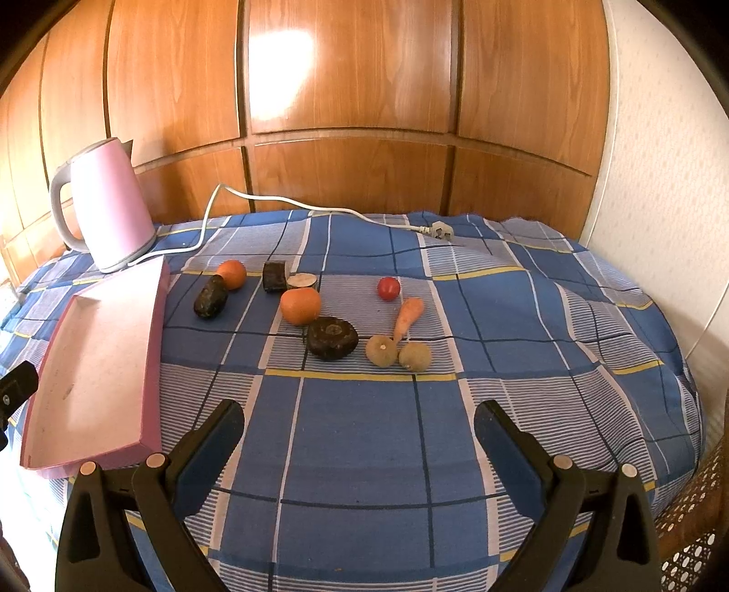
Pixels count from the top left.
Q1. Estimate how far from the lens the cherry tomato seen at (387, 288) is.
A1. ~30.1 centimeters

Q2. Tell me the distance between the dark avocado seen at (209, 297) and the small carrot seen at (408, 313).
A2. ~20.6 centimeters

Q3. I'd like the distance from the camera to the surface at (578, 186).
A3. ~44.4 centimeters

Q4. Let me know the depth of the small carrot seen at (408, 313).
A4. ~27.2 centimeters

Q5. Depth of the surface at (588, 223) from the viewer?
A5. ~49.3 centimeters

Q6. Would you say the surface at (260, 454) is behind the dark avocado seen at (209, 297), depth-wise, from the camera's view?
A6. no

Q7. Tell me how far into the scene the dark round fruit seen at (331, 337) sits, measured from the camera.
A7. ~23.6 centimeters

Q8. At what distance from the camera does the surface at (380, 290) appear?
A8. ~30.4 centimeters

